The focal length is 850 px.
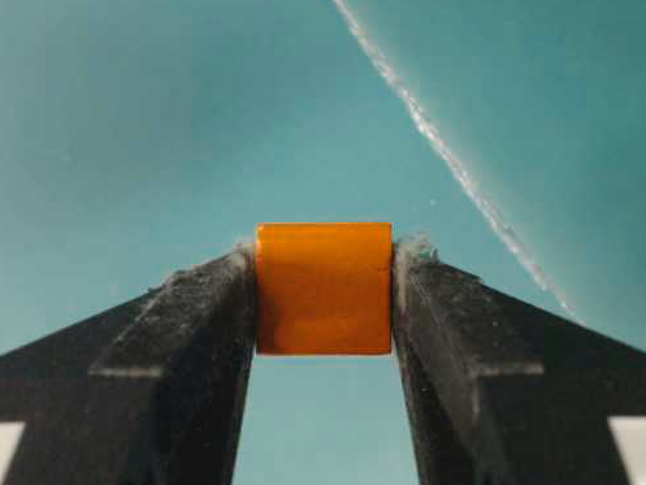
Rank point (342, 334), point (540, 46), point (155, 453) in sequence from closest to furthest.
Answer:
point (155, 453), point (342, 334), point (540, 46)

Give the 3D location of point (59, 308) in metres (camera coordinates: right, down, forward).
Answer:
(-0.096, 0.024, 0.310)

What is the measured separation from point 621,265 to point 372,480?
0.389 feet

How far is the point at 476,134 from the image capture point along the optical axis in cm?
31.3

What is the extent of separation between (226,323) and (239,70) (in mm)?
214

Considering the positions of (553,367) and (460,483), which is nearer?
(553,367)

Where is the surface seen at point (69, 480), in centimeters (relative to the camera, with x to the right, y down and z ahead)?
(-2.3, 2.2, 7.8)

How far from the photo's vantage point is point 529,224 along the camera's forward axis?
1.023 ft

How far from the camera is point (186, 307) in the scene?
0.382 ft

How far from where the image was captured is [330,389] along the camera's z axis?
30.9 centimetres

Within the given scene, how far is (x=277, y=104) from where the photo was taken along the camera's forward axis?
0.319 m

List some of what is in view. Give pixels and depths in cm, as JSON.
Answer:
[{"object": "small orange block", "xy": [325, 288], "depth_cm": 14.2}]

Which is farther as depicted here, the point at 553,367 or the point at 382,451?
the point at 382,451

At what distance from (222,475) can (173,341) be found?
31 mm

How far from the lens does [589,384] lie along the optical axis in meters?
0.087

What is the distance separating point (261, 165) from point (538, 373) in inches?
9.24

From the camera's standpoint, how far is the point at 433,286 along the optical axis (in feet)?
0.415

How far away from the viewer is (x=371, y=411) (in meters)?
0.309
